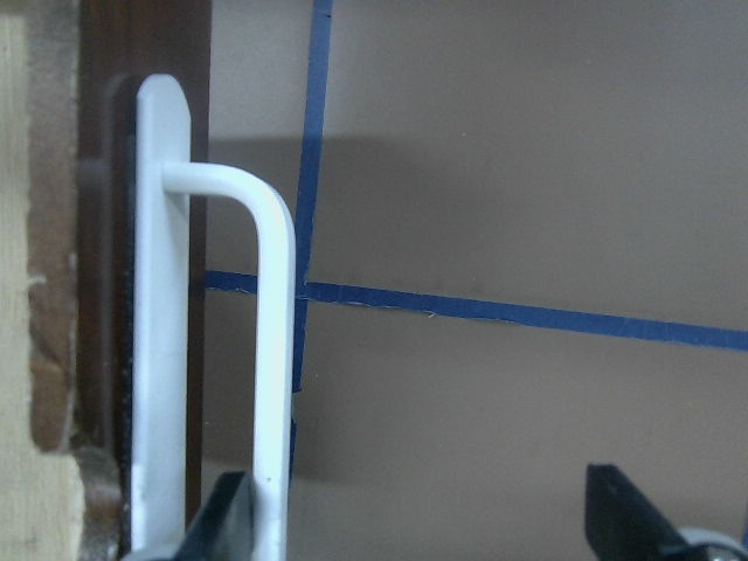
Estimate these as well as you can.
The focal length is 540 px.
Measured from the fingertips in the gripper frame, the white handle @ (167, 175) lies 6.3 cm left, 8.7 cm up and 2.0 cm back.
